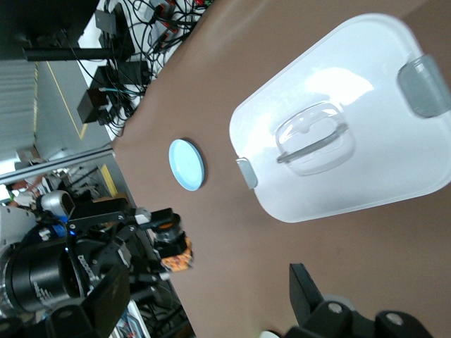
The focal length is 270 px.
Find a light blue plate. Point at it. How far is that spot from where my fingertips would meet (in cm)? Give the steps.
Where the fingertips would meet: pixel (209, 269), depth ≈ 16.4 cm
Light blue plate: pixel (185, 160), depth ≈ 94.6 cm
Ahead = object depth - fingertip depth = 94.6 - 16.4 = 78.2 cm
Right of the fingertips ≈ -13.3 cm
Down from the fingertips ≈ -9.4 cm
Straight-line distance = sqrt(ahead^2 + right^2 + down^2) = sqrt(78.2^2 + (-13.3)^2 + (-9.4)^2) = 79.9 cm
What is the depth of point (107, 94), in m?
1.155
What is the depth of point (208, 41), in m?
0.709
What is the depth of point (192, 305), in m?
1.310
